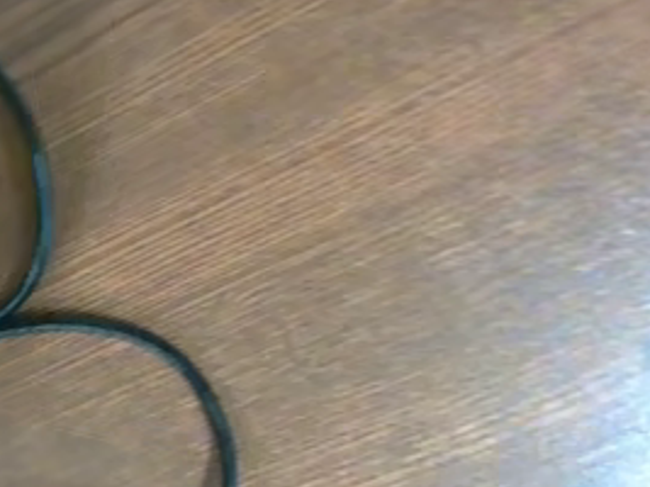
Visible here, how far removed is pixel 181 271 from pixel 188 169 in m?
0.04

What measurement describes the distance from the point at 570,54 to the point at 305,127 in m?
0.09

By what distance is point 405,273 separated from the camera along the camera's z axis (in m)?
0.27

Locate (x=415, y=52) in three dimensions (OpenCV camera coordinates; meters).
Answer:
(0.029, -0.064, 0.273)

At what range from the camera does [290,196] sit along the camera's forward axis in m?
0.27

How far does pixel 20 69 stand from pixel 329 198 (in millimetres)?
124

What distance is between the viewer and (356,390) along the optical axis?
27.1 cm

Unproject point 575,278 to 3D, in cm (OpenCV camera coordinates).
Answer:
(7.8, 1.1, 26.9)

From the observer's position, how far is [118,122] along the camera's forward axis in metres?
0.28

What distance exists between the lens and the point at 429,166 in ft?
0.89

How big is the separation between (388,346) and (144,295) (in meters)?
0.09

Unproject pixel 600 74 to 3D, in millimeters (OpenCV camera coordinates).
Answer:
(86, -54, 270)

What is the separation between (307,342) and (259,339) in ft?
0.05

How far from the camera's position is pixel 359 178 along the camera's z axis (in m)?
0.27

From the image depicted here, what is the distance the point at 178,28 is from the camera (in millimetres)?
276

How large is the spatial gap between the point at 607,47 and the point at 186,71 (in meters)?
0.14

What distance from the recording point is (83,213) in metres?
0.28

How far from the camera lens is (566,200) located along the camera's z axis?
0.884 ft
